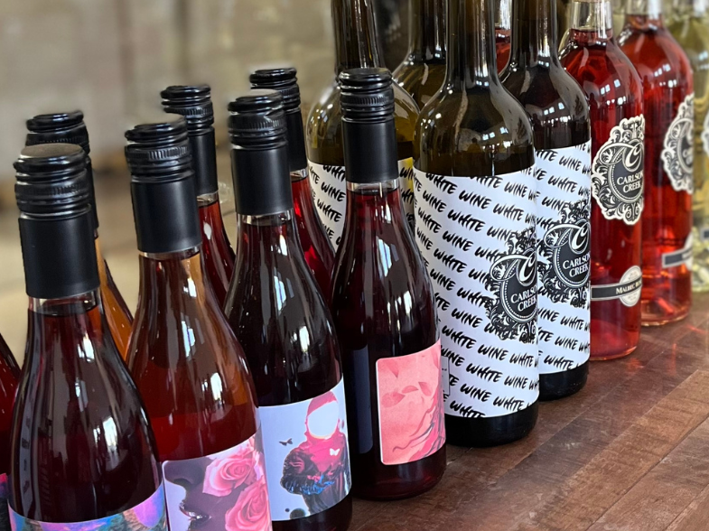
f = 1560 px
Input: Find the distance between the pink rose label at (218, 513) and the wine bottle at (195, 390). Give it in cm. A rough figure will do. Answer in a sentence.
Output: The segment joining the pink rose label at (218, 513) and the wine bottle at (195, 390) has a length of 7 cm.
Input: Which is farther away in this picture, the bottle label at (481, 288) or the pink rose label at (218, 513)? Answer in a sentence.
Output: Between the bottle label at (481, 288) and the pink rose label at (218, 513), the object deeper in the scene is the bottle label.
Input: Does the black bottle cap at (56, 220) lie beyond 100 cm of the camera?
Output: no
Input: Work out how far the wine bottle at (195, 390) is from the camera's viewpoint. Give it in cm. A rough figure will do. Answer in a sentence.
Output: Measured from the camera, the wine bottle at (195, 390) is 83 cm away.
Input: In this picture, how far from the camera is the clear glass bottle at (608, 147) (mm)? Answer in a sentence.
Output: The estimated depth of the clear glass bottle at (608, 147) from the camera is 1099 mm.
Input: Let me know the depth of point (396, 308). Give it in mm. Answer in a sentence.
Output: Point (396, 308) is at a depth of 924 mm.
